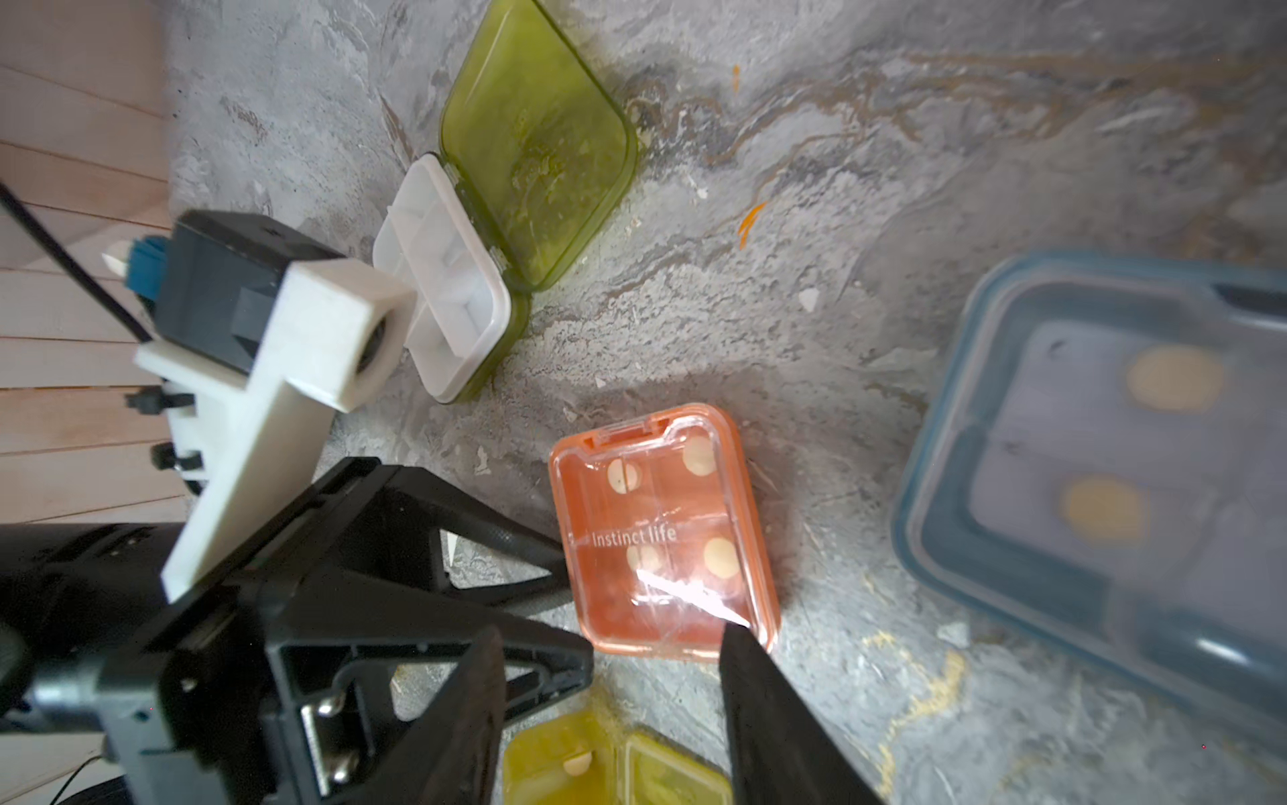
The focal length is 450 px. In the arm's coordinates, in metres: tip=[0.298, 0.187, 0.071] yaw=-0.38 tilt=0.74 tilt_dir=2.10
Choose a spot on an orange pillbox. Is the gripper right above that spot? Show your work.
Orange pillbox: pixel (659, 521)
Spot straight below the gripper: (714, 575)
Error right in the picture ~ -0.019 m
Error up in the picture ~ 0.012 m
Picture right, in the arm's axes = (cos(yaw), sin(yaw)) = (cos(-0.38), sin(-0.38)) = (0.929, -0.371)
Picture up, in the arm's axes = (-sin(yaw), cos(yaw)) = (0.371, 0.929)
Move = error right * picture right + error up * picture up = -0.019 * (0.929, -0.371) + 0.012 * (0.371, 0.929) = (-0.013, 0.018) m
Target = tip + move = (0.298, 0.187) + (-0.013, 0.018) = (0.285, 0.205) m
Distance to move = sqrt((-0.013)**2 + 0.018**2) = 0.022 m
Lined up (within 0.02 m)? 0.022 >= 0.02, so no
